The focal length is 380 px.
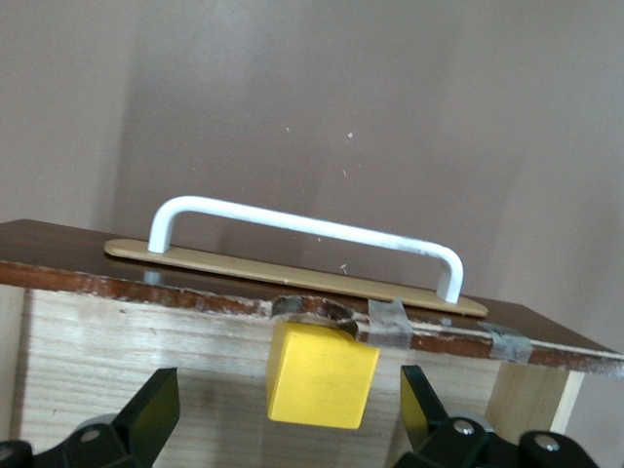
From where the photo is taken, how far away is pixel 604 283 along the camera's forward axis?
1.322 feet

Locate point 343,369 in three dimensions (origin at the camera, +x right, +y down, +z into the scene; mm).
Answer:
(15, 67, 188)

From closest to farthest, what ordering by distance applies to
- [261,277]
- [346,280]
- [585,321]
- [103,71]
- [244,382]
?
[261,277] → [346,280] → [244,382] → [103,71] → [585,321]

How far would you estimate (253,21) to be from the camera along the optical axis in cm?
29.9

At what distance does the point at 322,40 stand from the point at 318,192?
0.126m

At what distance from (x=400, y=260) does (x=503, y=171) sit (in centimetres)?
13.0

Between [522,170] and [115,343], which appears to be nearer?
[115,343]

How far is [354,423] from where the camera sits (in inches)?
7.76

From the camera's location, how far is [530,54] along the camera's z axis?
0.336 meters

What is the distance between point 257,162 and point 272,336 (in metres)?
0.157

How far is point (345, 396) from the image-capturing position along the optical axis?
0.192 metres

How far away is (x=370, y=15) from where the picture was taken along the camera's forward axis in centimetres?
31.0

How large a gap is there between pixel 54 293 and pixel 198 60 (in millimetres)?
202

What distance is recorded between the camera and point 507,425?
0.800 ft

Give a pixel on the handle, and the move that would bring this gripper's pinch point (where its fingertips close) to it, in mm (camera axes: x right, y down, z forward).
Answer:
(308, 225), offset (8, -65, 26)

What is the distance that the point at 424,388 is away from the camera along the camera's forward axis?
0.418ft

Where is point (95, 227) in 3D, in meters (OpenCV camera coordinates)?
(-0.185, -0.007, 0.315)

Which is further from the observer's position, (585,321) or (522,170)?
(585,321)

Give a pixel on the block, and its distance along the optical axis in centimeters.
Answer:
[322, 374], 18.8 centimeters
